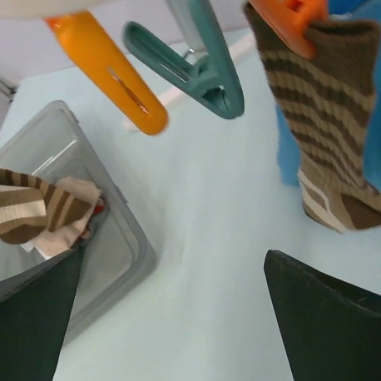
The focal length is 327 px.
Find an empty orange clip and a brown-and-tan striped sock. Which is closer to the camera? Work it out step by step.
Empty orange clip: at (107, 75), depth ≈ 13.8 cm
Brown-and-tan striped sock: at (329, 125), depth ≈ 19.2 cm
Comparison: 13.8 < 19.2
Closer: empty orange clip
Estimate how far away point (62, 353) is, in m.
0.53
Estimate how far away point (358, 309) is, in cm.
7.7
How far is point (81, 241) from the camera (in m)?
0.57
